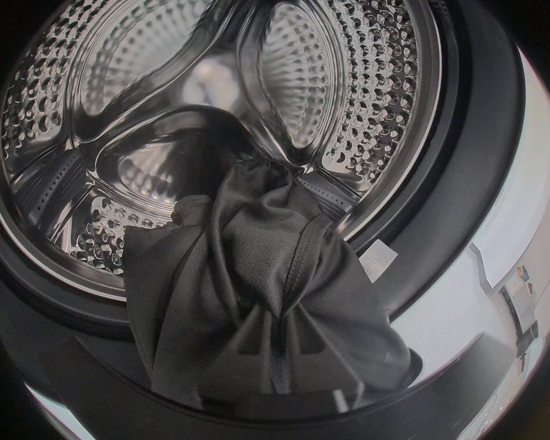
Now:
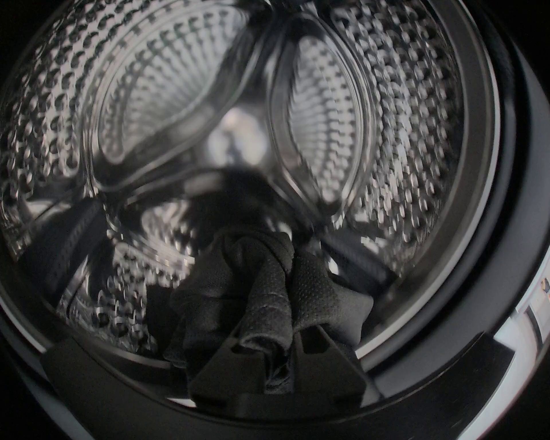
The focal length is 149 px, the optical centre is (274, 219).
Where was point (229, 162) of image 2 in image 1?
[202, 106]
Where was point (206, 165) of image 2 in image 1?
[181, 108]
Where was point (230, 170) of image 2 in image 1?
[203, 113]
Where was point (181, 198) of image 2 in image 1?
[157, 144]
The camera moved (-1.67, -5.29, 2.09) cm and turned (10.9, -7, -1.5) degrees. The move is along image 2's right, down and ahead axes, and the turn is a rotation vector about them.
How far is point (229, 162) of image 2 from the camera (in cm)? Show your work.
In image 1: (202, 106)
Lens distortion: too large to triangulate
Estimated depth ≈ 18.8 cm
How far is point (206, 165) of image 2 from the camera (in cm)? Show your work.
In image 1: (181, 108)
Lens distortion: too large to triangulate
Estimated depth ≈ 18.1 cm
